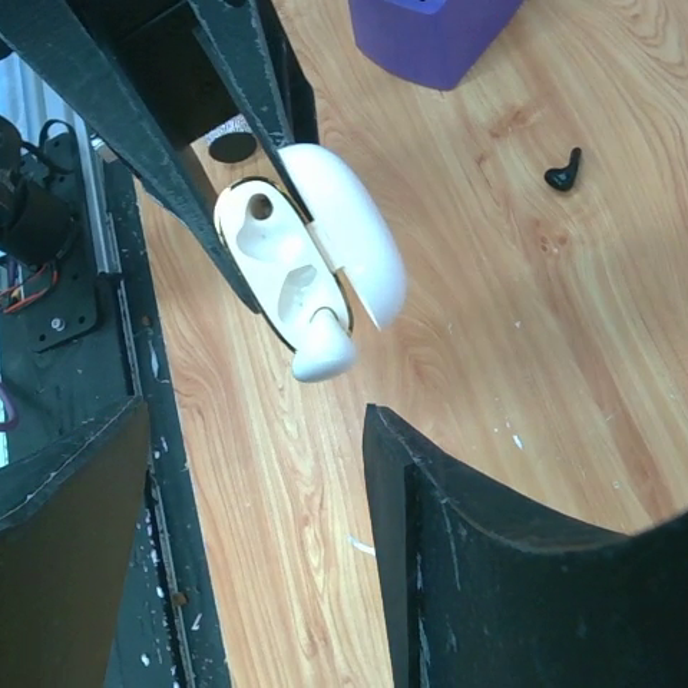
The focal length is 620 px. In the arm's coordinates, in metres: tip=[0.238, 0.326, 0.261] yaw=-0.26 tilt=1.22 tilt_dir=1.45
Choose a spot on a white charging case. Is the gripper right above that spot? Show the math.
White charging case: at (290, 254)
Where the gripper would land: (415, 489)
Offset right in the picture ~ 0.007 m, after correcting for the viewing angle (in raw pixels, the point is left of the landing spot)
Offset up in the picture ~ 0.043 m
Picture right, in the arm's axes = (cos(yaw), sin(yaw)) = (cos(-0.26), sin(-0.26)) = (0.966, -0.257)
Picture up, in the arm's axes = (-sin(yaw), cos(yaw)) = (0.257, 0.966)
Move = offset right * picture right + offset up * picture up = 0.007 * (0.966, -0.257) + 0.043 * (0.257, 0.966) = (0.018, 0.040) m
New position = tip + move = (0.238, 0.326) + (0.018, 0.040) = (0.256, 0.366) m
Length of the move = sqrt(0.018**2 + 0.040**2) = 0.044 m
Lined up (within 0.02 m)? 0.044 >= 0.02, so no
